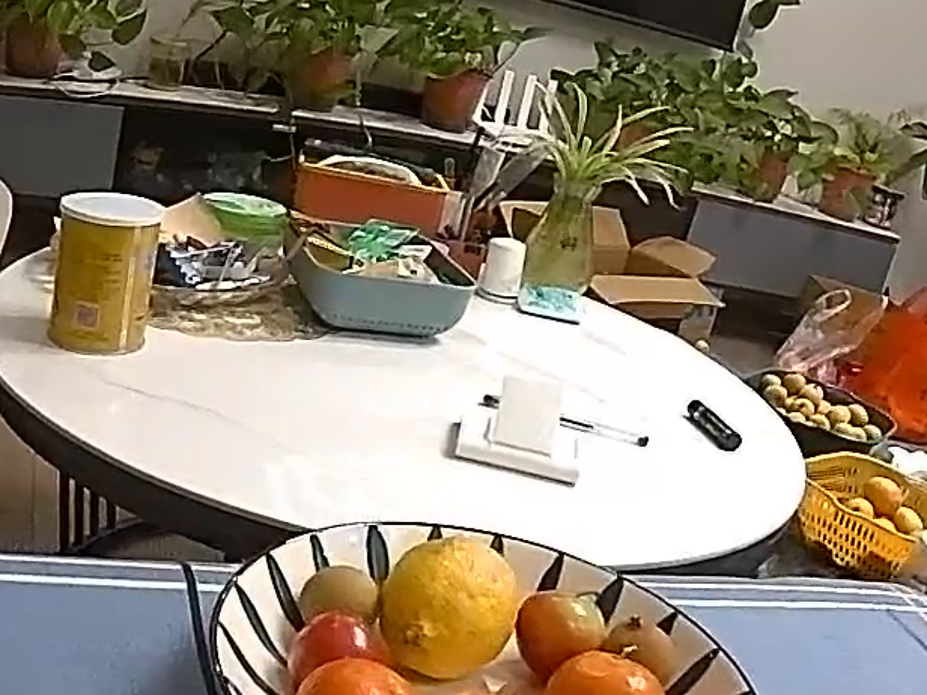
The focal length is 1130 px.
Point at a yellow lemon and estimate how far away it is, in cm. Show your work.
Location: (450, 608)
Edges: (378, 609), (518, 609)
Span in pixels = 518 − 378 = 140 px
Real span ≈ 4.7 cm
Depth = focal length × real span ÷ span in pixels = 1130 × 4.7 ÷ 140 = 37.9 cm
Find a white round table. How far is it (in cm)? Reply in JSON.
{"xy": [327, 424], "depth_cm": 86.1}
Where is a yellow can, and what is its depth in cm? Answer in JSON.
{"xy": [101, 274], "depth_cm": 85.3}
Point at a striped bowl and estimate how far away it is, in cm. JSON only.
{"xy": [718, 673], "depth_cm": 38.7}
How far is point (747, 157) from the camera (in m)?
2.733
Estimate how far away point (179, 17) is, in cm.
227.3
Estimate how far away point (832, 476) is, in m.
1.115
